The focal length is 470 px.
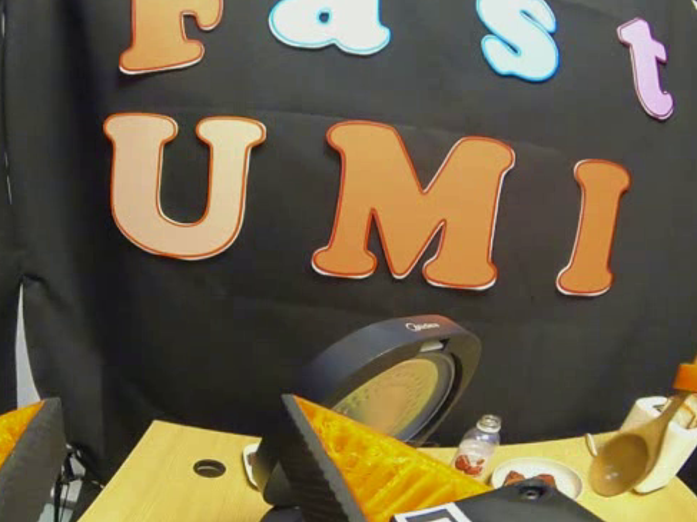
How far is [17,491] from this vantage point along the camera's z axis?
3.08 inches

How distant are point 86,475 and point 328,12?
148.3 centimetres

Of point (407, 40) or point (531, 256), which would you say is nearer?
point (407, 40)

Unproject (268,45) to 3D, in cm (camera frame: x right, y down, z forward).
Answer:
(-12.4, -46.8, 78.4)

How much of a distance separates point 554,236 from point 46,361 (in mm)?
1179

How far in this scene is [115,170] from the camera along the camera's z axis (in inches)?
31.83

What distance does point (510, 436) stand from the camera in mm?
978

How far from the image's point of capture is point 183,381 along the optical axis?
0.936m

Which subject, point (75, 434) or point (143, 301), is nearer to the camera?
point (143, 301)

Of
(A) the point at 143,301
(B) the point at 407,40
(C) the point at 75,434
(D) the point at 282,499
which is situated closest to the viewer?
(D) the point at 282,499

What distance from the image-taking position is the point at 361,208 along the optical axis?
2.780 feet

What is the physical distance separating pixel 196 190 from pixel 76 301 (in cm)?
42.2

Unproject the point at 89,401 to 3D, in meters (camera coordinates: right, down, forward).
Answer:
(-0.622, 0.430, 0.983)

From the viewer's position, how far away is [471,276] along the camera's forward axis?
894mm

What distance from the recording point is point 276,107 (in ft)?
2.642

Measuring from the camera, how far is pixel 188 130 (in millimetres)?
800

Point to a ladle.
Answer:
(666, 424)

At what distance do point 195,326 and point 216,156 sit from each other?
398 mm
